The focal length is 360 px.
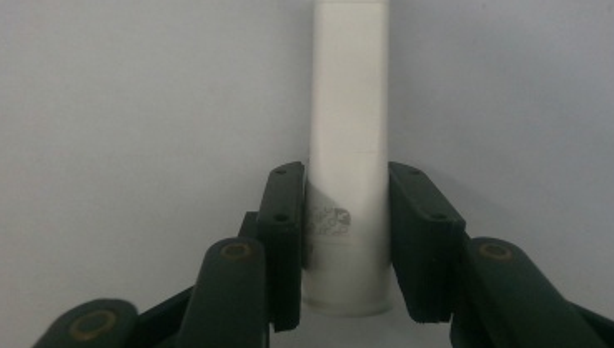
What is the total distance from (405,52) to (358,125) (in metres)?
0.046

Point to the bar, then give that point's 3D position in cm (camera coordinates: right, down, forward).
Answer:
(348, 120), at (0.9, -1.2, 7.9)

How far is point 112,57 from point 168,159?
0.120ft

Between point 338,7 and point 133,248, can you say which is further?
point 133,248

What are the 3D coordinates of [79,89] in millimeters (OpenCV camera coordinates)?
(-72, -27, 113)

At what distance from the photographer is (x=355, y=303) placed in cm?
7.8

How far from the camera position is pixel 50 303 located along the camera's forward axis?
0.115 m

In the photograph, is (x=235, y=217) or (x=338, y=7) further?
(x=235, y=217)

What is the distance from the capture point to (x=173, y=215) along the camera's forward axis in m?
0.113

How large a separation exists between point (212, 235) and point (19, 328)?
0.069 m

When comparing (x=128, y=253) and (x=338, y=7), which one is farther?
(x=128, y=253)

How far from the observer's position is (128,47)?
11.2cm

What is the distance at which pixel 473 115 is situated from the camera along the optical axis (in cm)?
11.1

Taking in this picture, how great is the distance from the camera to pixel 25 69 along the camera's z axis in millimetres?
113

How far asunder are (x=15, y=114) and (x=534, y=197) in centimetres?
16.5

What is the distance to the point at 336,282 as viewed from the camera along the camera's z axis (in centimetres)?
7.9

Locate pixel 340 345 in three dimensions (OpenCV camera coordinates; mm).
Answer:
(10, 54, 114)

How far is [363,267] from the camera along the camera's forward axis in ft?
0.260
